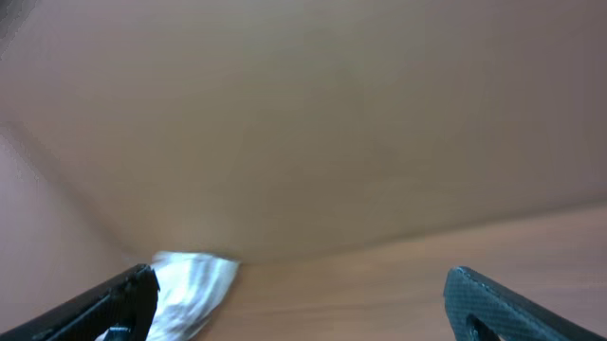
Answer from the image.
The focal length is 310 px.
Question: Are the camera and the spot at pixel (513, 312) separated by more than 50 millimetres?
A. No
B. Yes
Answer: B

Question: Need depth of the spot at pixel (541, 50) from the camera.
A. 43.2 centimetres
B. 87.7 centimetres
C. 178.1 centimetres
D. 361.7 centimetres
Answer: A

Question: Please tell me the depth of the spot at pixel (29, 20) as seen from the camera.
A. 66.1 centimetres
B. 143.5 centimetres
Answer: A

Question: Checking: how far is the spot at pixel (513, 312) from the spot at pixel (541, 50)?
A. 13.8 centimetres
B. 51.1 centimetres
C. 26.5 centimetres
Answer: B

